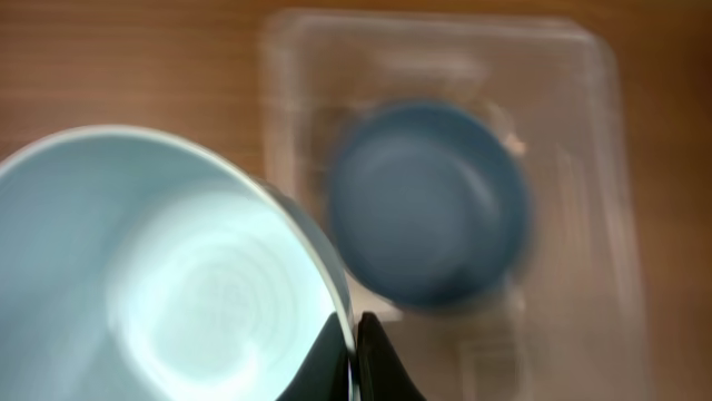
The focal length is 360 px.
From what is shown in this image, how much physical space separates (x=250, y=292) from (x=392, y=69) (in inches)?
13.79

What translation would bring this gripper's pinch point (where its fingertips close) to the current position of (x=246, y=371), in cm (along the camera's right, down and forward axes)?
(-4.0, 2.9, 3.8)

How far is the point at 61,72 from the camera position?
37.1 cm

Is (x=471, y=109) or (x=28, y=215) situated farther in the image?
(x=471, y=109)

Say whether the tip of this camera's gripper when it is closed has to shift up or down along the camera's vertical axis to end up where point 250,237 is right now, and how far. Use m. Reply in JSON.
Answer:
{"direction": "up", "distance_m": 0.021}

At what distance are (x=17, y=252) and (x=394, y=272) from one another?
0.301 metres

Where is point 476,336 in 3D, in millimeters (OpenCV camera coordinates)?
(130, 147, 392)

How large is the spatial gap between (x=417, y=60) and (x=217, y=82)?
228 millimetres

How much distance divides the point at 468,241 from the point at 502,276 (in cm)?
4.7

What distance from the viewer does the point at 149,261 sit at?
131mm

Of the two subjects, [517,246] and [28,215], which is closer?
[28,215]

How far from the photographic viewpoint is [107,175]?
0.119 metres

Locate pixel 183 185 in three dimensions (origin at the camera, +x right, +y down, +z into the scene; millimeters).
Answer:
(-61, -6, 126)

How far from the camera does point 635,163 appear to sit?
44.3 centimetres

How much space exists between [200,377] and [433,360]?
304 mm

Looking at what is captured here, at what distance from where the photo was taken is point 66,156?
11.2cm

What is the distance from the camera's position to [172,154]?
0.118 metres

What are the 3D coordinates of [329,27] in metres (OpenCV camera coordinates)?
(-0.032, -0.200, 0.414)

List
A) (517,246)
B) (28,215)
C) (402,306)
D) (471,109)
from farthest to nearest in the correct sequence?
(471,109) > (402,306) > (517,246) > (28,215)

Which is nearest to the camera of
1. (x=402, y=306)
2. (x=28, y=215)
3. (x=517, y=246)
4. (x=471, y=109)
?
(x=28, y=215)

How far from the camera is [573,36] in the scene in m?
0.454

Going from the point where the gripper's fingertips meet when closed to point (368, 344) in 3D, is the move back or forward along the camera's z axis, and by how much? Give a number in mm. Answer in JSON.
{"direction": "back", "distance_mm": 22}

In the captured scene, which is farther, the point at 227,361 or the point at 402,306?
the point at 402,306

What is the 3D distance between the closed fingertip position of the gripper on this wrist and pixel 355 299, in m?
0.293

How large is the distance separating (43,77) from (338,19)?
0.316 m

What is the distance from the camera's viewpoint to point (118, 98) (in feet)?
1.230

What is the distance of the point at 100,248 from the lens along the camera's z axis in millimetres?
128
